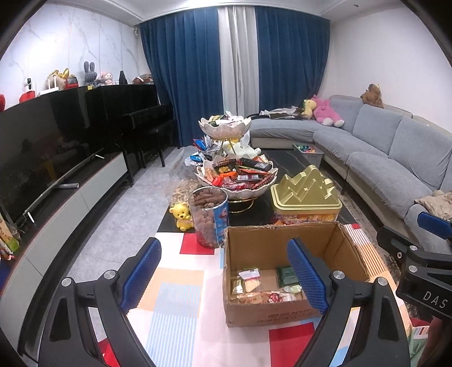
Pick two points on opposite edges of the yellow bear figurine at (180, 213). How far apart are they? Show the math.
Actual span: about 8.6 cm
Endpoints: (176, 203), (188, 229)
Span in pixels = sqrt((188 - 176)^2 + (229 - 203)^2) = 29 px
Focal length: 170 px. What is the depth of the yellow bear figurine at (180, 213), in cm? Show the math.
Distance = focal length * actual span / span in pixels = 170 * 8.6 / 29 = 50.4 cm
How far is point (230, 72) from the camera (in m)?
2.093
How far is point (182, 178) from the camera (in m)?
0.577
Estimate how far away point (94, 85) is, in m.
1.165
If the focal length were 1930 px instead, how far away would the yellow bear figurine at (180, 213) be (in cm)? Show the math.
Distance = focal length * actual span / span in pixels = 1930 * 8.6 / 29 = 572.3 cm
